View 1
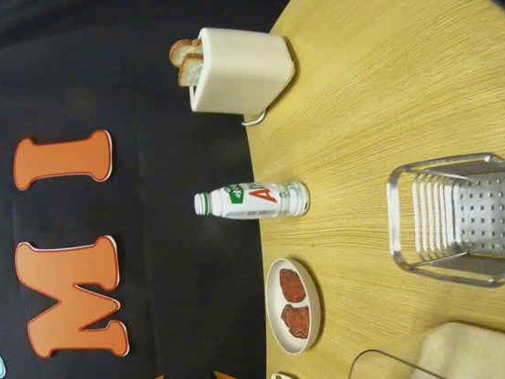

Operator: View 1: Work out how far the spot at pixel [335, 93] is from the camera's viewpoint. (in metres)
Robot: 0.359 m
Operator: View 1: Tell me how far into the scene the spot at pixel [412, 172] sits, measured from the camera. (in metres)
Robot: 0.255 m
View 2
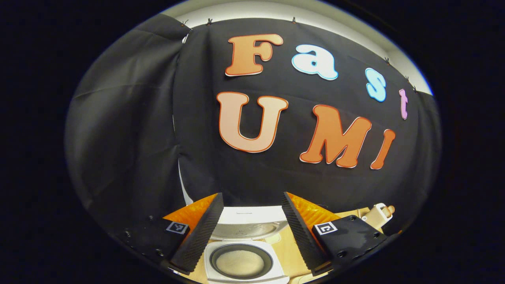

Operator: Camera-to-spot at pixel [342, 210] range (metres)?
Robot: 0.603 m
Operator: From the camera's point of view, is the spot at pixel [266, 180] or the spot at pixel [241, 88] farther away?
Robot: the spot at pixel [266, 180]
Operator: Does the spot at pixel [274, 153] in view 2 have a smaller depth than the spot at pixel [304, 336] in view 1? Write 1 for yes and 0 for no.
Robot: 0
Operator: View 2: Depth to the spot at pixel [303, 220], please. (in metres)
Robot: 0.082 m
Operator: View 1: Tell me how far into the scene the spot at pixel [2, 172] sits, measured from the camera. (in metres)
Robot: 0.628 m
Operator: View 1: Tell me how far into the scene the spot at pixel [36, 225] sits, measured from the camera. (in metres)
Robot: 0.626 m
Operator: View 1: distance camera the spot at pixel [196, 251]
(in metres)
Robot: 0.735 m
